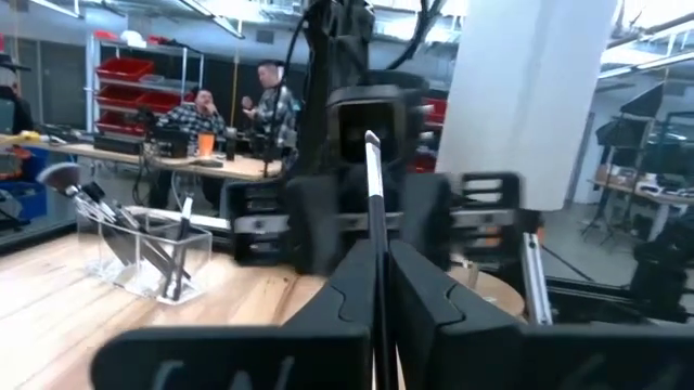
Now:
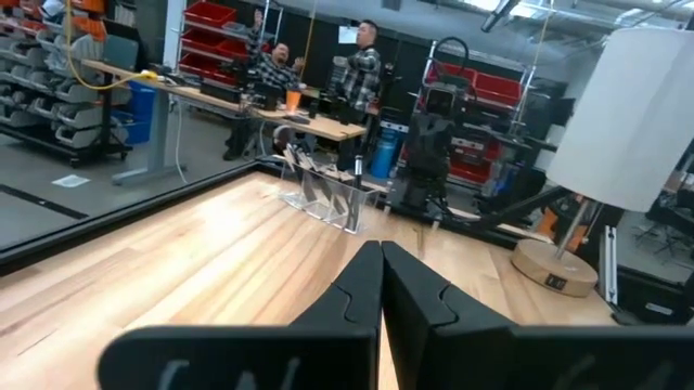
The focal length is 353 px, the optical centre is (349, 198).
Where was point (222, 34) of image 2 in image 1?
[140, 87]
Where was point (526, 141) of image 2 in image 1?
hidden
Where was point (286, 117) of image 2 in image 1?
[195, 162]
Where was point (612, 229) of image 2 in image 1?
[532, 236]
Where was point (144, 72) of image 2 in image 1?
[24, 133]
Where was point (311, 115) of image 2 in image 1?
[229, 157]
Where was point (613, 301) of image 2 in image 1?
hidden
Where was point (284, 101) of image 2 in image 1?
[197, 146]
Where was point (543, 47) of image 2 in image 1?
hidden
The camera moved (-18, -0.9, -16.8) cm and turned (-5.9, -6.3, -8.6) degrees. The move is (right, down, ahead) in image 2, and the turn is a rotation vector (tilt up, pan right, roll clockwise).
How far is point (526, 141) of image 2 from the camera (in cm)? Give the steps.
Match in image 1: hidden, so can't triangulate
Depth by eye ≈ 341.6 cm
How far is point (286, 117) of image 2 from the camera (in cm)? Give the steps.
Match in image 1: (195, 162)
Lens distortion: small
Without the rotation = (195, 162) rotated by (5.9, 6.3, 8.6) degrees = (246, 108)
Shift in x = 246 - 286 = -40 px
Pixels from centre = 246 - 349 = -103 px
Depth = (focal length × move right - pixels from centre × move ahead) / shift = (353 × (-18) - (-103) × (-16.8)) / (-40) = (-6354 - 1730.4) / (-40) = -8084.4 / (-40) = 202.1 cm
